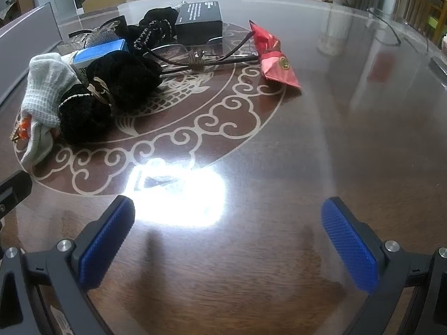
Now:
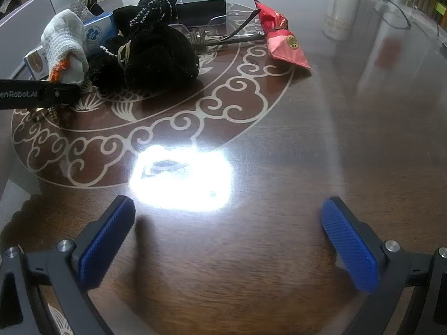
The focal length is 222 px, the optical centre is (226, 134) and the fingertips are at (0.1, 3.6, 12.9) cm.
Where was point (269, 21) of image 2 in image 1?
[263, 43]
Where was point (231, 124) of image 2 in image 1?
[226, 139]
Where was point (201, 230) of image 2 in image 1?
[200, 235]
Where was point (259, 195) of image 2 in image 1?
[253, 205]
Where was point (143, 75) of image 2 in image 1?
[144, 93]
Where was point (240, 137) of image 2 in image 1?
[235, 152]
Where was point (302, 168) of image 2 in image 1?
[292, 181]
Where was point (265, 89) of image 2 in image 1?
[258, 107]
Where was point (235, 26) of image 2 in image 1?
[231, 47]
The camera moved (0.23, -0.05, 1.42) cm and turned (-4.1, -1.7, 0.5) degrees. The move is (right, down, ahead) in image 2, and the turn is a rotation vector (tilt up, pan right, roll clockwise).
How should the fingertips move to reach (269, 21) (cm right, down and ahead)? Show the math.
Same point in image 1: (263, 43)
Lens distortion: too large to triangulate
Depth ≈ 21.1 cm
Right of the camera ≈ 4.7 cm
Down from the camera ≈ -12.1 cm
Offset = (right, down, depth) - fingertips = (4.7, -12.1, 21.1) - (0.1, 3.6, 12.9) = (4.6, -15.7, 8.2) cm
Between the fingers? no
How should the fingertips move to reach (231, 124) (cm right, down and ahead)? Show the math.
Same point in image 1: (226, 139)
Lens distortion: small
With the camera's turn undone = (226, 139) rotated by (4.1, 1.7, -0.5) degrees = (233, 123)
Shift in x = 233 - 231 = 2 px, too small to triangulate
Depth ≈ 15.4 cm
Right of the camera = (x - centre x) × depth / focal length = (231 - 226) × 15.4 / 222 = 0.3 cm
Down from the camera = (y - centre y) × depth / focal length = (124 - 134) × 15.4 / 222 = -0.7 cm
Offset = (right, down, depth) - fingertips = (0.3, -0.7, 15.4) - (0.1, 3.6, 12.9) = (0.2, -4.3, 2.5) cm
Between the fingers? no
